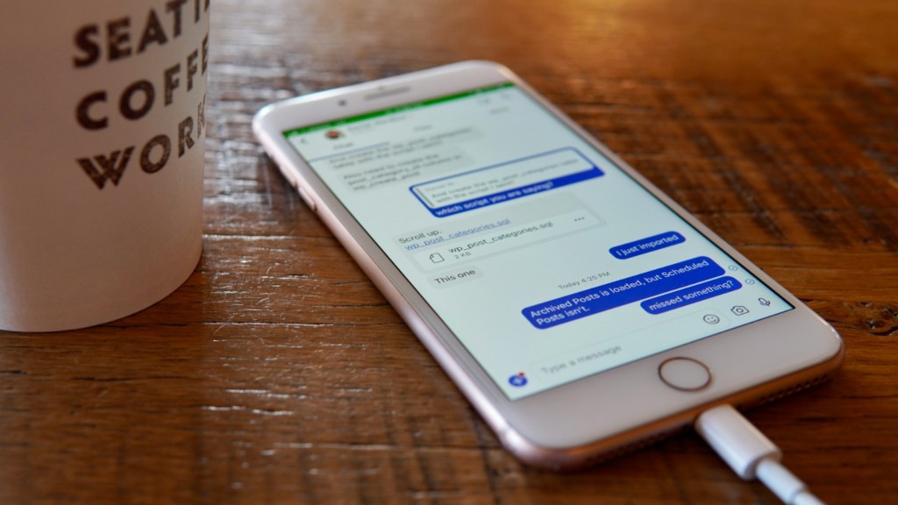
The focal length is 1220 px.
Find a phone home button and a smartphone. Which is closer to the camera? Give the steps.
Phone home button: at (685, 373), depth ≈ 24.0 cm
Smartphone: at (540, 263), depth ≈ 26.6 cm
Depths: 24.0 < 26.6
Closer to the camera: phone home button
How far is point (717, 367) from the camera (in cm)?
24.2
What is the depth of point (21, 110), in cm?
21.4
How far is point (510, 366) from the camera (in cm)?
23.9
